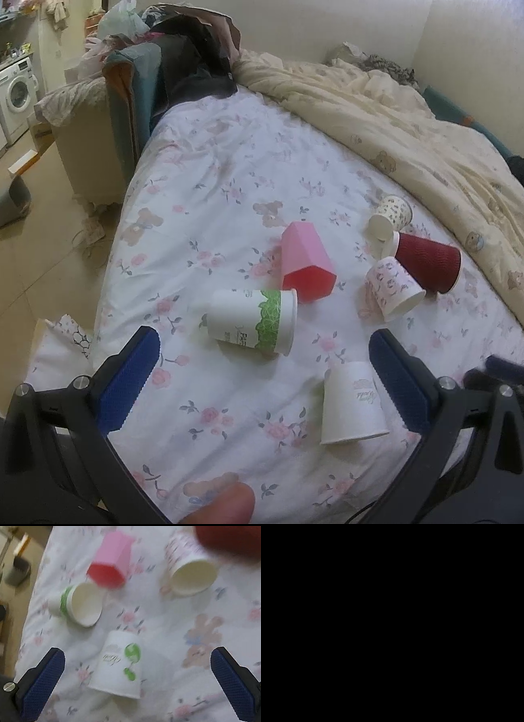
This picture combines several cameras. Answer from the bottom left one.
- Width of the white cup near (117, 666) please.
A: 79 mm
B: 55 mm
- B
